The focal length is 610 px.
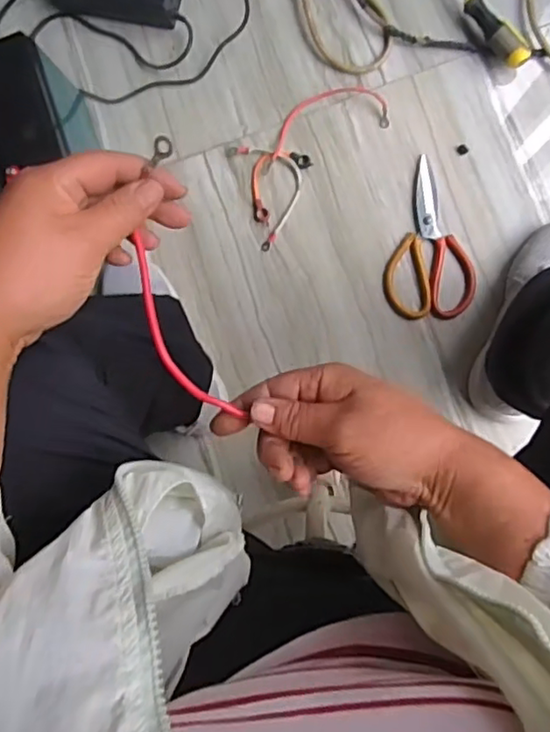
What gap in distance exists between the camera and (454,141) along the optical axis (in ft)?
2.519

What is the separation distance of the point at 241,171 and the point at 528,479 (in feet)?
1.893

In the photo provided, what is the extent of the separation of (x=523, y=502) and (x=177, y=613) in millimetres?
206

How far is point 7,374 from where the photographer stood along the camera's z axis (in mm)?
309

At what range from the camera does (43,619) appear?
256 mm

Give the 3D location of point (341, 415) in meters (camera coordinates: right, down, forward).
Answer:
(0.038, 0.027, 0.355)

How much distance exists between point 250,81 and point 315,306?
0.320 m

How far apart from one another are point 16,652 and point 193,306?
0.590 meters

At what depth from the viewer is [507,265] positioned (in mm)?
758

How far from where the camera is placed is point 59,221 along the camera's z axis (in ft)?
0.954

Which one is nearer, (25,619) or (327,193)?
(25,619)

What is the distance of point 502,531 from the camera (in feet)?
1.102

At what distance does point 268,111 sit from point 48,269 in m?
0.586

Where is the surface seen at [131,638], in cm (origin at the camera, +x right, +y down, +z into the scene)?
(-5.7, 10.7, 25.9)

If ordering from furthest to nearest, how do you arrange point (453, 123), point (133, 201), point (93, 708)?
point (453, 123) → point (133, 201) → point (93, 708)

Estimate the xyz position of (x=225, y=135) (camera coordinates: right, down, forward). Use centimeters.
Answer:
(-6.7, -31.3, 79.1)

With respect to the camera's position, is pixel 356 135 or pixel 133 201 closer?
pixel 133 201

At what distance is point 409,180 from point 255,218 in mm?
206

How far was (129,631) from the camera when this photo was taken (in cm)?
26.1

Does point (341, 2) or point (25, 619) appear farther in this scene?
point (341, 2)

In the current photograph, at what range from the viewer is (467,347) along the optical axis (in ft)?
2.498

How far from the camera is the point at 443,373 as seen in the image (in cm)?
76.9

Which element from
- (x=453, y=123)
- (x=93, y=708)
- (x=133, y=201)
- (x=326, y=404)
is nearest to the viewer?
(x=93, y=708)
